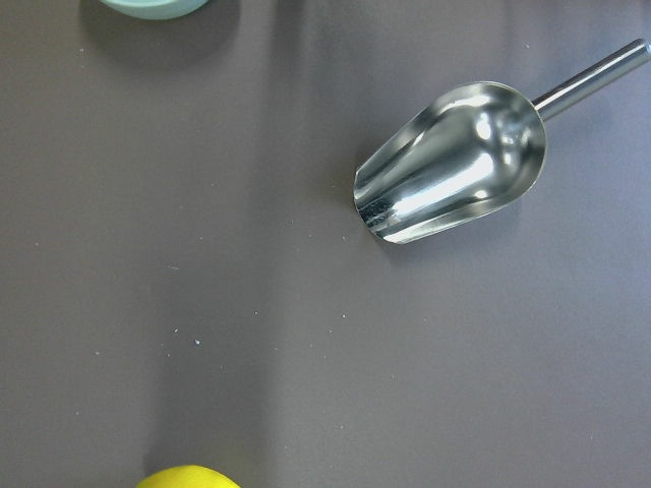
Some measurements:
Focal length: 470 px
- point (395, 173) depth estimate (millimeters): 362
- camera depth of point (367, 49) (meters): 0.392
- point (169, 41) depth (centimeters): 39.1
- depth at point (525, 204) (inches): 15.1
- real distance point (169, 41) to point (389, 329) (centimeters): 29.8
